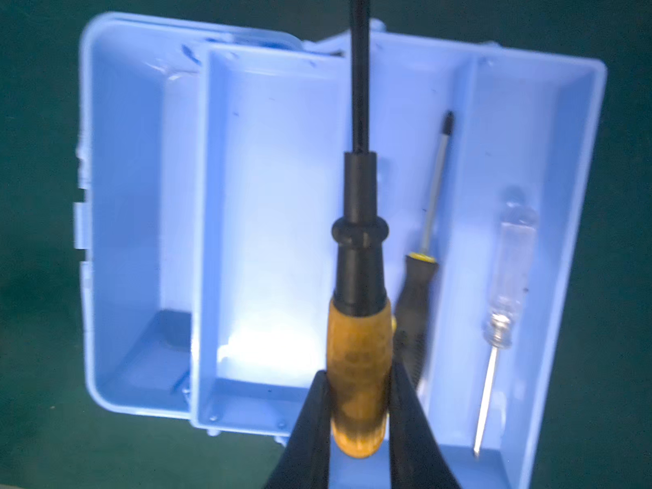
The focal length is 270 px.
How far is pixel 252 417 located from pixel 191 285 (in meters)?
0.136

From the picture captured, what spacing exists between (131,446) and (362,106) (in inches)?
15.93

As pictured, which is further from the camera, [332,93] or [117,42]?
[117,42]

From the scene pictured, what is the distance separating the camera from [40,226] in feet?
0.943

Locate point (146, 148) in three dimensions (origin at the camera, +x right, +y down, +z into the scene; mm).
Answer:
(-152, -77, 246)

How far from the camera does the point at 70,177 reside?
27.7 centimetres

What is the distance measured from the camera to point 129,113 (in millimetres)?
225

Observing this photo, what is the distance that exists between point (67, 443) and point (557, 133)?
514 mm

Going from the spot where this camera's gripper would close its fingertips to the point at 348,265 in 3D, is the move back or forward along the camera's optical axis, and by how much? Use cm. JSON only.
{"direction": "back", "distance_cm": 1.8}

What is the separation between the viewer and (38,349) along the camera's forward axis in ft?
1.019

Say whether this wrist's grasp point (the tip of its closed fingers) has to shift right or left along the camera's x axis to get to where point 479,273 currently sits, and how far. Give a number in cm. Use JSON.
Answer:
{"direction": "right", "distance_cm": 9.0}

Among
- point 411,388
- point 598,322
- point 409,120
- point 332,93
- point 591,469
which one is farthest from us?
point 591,469

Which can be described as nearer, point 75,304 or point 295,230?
point 295,230

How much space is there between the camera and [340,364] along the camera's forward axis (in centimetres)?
8.5

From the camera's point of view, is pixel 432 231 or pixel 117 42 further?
pixel 117 42

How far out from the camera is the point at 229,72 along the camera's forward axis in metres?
0.175

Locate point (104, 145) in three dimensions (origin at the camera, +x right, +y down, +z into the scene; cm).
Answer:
(-15.8, -6.7, 20.9)

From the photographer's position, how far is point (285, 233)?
192mm

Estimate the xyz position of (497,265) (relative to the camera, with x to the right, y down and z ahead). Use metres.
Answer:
(0.108, 0.012, 0.163)

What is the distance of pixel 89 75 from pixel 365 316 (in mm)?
237

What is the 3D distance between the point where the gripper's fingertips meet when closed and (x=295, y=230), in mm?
113

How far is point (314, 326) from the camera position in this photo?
0.202m

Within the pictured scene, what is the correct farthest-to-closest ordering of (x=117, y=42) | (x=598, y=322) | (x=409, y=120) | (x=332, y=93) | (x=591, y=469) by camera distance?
(x=591, y=469)
(x=598, y=322)
(x=117, y=42)
(x=332, y=93)
(x=409, y=120)

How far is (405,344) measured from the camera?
145mm

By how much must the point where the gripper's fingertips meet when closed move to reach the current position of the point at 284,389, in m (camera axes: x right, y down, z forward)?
(-0.038, 0.055, 0.116)

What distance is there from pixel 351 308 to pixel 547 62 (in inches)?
5.91

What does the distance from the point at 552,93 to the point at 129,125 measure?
29.5 cm
